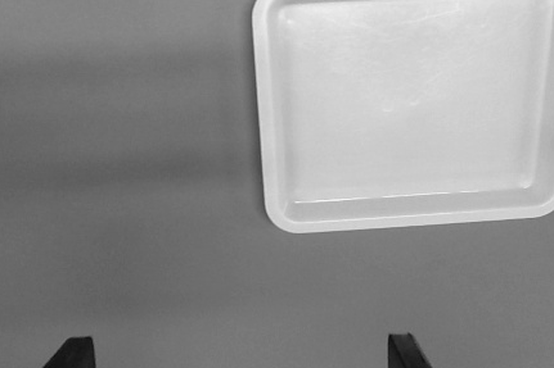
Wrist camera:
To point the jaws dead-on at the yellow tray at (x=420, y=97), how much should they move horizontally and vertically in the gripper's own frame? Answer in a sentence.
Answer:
To line the gripper up with the yellow tray at (x=420, y=97), it should move 17.0 centimetres to the right and 8.7 centimetres up.
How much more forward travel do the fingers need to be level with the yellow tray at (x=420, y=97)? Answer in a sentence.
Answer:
Moving straight along its axis, the tool tip reaches the level of the yellow tray at (x=420, y=97) after 37.7 centimetres.
